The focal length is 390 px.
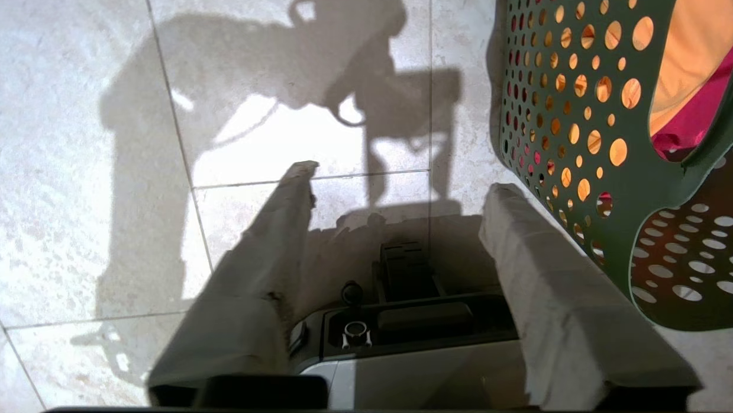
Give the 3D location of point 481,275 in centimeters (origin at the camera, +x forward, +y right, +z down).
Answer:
(65.2, 19.5, 11.6)

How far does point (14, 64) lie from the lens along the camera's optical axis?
1.468 ft

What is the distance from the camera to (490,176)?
0.59 metres

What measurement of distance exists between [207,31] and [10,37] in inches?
8.59

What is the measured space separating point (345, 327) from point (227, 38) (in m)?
0.38

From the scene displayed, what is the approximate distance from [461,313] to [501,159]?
292 millimetres

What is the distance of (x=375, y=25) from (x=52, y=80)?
15.88 inches

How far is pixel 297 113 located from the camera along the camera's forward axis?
0.52 meters

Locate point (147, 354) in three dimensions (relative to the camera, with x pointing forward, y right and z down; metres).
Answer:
(0.610, -0.355, 0.239)

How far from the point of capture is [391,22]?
49.7 cm

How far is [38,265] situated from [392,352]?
51.8cm

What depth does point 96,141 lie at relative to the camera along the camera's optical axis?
0.49 metres

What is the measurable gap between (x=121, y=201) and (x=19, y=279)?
191 millimetres

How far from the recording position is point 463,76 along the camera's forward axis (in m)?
0.53

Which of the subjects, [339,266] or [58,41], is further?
[339,266]

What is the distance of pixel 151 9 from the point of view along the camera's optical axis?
45.1cm

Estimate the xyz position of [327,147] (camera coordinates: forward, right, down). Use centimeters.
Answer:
(53.9, -5.6, -8.4)

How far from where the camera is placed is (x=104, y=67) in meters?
0.46

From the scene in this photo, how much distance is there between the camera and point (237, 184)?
53.8cm
